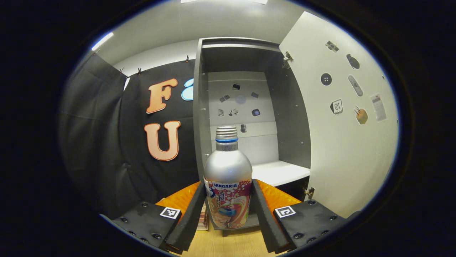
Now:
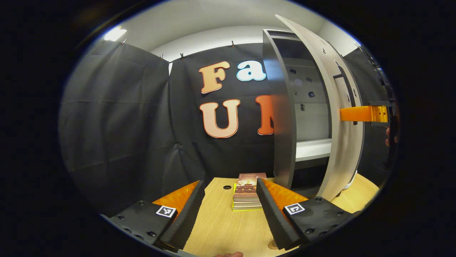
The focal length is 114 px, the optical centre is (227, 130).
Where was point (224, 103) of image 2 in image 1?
[165, 125]
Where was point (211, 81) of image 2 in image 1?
[156, 100]
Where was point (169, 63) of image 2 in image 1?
[127, 77]
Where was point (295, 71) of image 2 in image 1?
[239, 86]
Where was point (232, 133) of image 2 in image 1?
[173, 156]
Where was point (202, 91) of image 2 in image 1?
[147, 111]
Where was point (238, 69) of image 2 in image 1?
[185, 87]
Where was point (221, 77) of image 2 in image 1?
[166, 97]
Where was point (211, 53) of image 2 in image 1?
[164, 68]
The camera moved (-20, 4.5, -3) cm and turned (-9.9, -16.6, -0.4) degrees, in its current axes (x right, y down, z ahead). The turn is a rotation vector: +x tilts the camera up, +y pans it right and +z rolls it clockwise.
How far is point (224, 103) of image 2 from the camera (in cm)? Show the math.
In image 1: (165, 125)
Lens distortion: too large to triangulate
Depth ≈ 85.7 cm
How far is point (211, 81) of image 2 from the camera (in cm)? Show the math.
In image 1: (156, 100)
Lens distortion: too large to triangulate
Depth ≈ 88.1 cm
